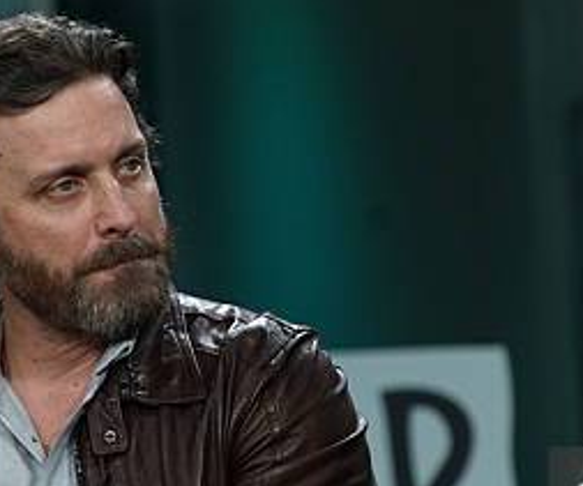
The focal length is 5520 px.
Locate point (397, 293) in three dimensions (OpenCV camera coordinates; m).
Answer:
(0.22, 0.10, 11.22)

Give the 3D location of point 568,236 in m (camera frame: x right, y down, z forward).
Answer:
(0.57, -0.01, 11.32)

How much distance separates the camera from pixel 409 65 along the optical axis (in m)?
11.3

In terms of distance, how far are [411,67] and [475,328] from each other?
553mm

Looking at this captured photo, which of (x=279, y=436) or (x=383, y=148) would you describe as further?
(x=383, y=148)

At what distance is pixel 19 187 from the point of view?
743 centimetres

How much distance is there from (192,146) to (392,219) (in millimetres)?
440

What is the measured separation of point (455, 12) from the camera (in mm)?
11276

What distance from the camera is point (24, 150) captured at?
7396mm

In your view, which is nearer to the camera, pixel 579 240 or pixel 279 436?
pixel 279 436

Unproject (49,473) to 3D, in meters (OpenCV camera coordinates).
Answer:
(-0.31, 0.30, 7.12)

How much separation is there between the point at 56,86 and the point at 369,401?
3.74m

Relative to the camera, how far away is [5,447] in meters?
7.21

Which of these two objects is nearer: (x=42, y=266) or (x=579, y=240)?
(x=42, y=266)

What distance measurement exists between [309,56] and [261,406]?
4.26 meters

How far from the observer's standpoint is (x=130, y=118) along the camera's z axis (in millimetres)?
7389

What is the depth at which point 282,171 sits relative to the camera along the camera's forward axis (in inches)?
442

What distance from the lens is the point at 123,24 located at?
441 inches

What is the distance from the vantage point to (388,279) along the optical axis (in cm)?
1122

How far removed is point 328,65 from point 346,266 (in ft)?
1.36

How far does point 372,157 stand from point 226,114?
312mm
